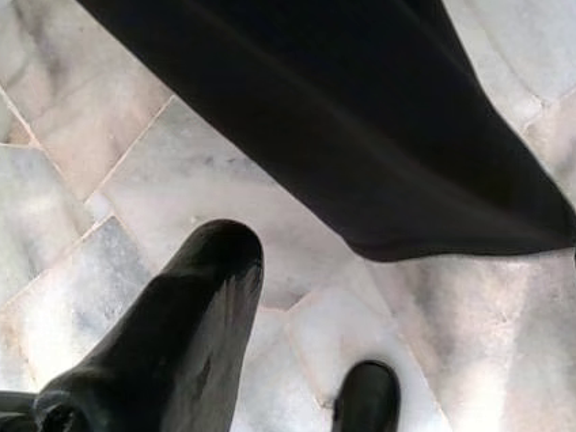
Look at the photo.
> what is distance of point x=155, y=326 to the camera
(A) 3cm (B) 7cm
B
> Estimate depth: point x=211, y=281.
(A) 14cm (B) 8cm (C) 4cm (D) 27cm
B
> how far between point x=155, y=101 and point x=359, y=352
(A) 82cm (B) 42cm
B
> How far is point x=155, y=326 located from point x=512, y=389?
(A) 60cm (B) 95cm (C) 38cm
A
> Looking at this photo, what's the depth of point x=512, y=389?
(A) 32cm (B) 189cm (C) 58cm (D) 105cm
C
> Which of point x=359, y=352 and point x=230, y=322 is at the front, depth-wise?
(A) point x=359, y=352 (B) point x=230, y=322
B
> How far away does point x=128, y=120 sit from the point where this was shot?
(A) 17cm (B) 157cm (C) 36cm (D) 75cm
D
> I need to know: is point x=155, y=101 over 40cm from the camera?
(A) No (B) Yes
B
